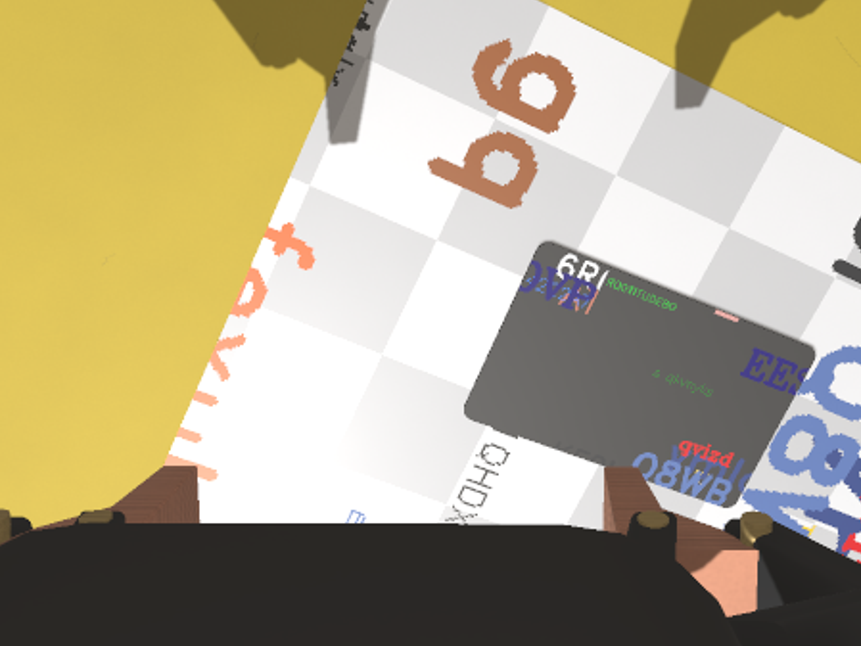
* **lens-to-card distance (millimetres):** 259
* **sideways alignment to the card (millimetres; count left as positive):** -52
